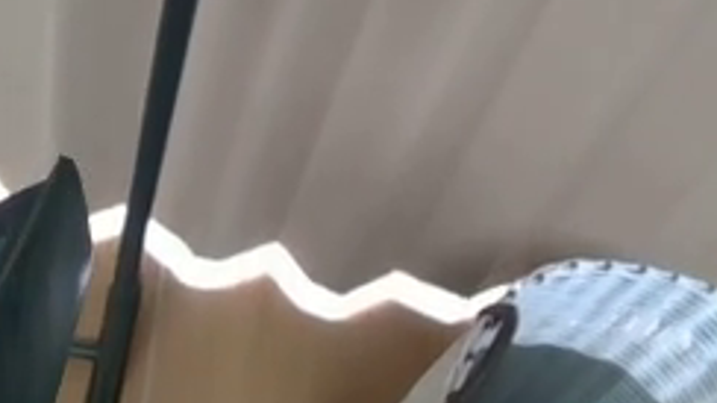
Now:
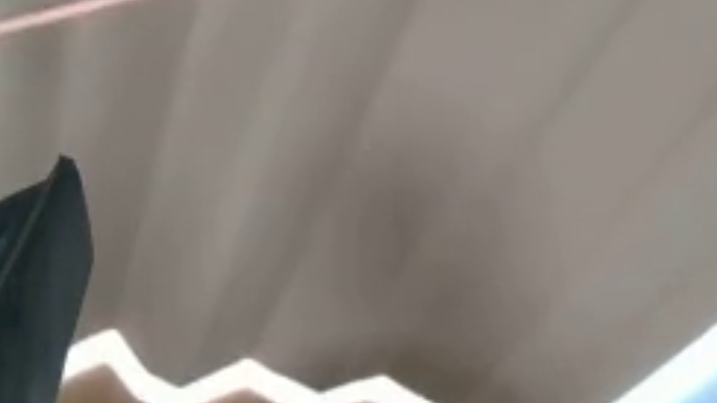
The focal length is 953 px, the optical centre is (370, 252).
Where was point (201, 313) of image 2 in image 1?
[364, 223]
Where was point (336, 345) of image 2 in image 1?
[486, 247]
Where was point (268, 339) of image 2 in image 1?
[422, 246]
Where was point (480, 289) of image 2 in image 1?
[627, 181]
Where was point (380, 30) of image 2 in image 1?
out of view
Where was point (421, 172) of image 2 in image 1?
[591, 57]
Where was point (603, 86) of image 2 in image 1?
out of view
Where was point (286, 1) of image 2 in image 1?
out of view
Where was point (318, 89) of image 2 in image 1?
out of view
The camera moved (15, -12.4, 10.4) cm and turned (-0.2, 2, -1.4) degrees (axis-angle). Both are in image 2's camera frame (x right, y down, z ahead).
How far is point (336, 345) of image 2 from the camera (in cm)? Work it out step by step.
In image 1: (486, 247)
Lens distortion: small
Without the rotation = (486, 247) rotated by (0.2, -2, 1.4) degrees = (453, 246)
Shift in x = 453 - 336 = 117 px
Pixels from centre = 453 - 370 = 83 px
Depth = (focal length × move right - pixels from centre × move ahead) / shift = (953 × 15 - 83 × 10.4) / 117 = (14295 - 863.2) / 117 = 13431.8 / 117 = 114.8 cm
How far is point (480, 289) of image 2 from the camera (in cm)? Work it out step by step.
In image 1: (627, 181)
Lens distortion: small
Without the rotation = (627, 181) rotated by (0.2, -2, 1.4) degrees = (593, 184)
Shift in x = 593 - 480 = 113 px
Pixels from centre = 593 - 370 = 223 px
Depth = (focal length × move right - pixels from centre × move ahead) / shift = (953 × 15 - 223 × 10.4) / 113 = (14295 - 2319.2) / 113 = 11975.8 / 113 = 106.0 cm
